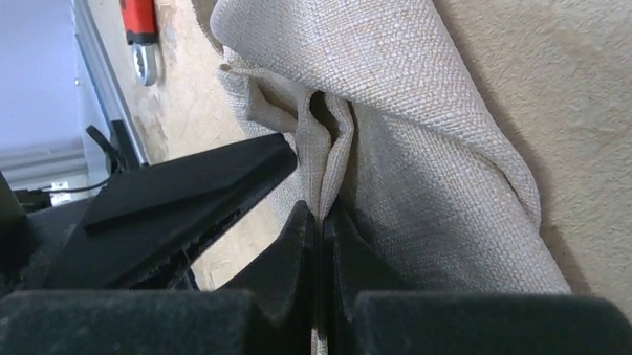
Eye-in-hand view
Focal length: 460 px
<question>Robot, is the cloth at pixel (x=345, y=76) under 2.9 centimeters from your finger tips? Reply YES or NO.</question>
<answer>NO</answer>
